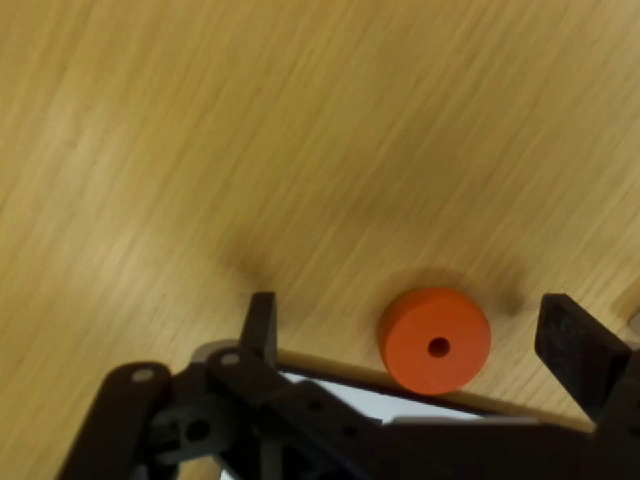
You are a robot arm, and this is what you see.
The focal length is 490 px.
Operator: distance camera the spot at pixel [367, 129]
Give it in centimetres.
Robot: ~14.6 cm
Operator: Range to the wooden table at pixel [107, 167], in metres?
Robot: ~0.144 m
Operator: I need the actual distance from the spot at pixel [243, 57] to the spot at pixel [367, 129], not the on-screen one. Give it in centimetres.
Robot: ~4.1 cm
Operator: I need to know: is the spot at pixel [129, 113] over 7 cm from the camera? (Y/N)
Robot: Y
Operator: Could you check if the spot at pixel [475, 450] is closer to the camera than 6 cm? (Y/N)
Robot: N
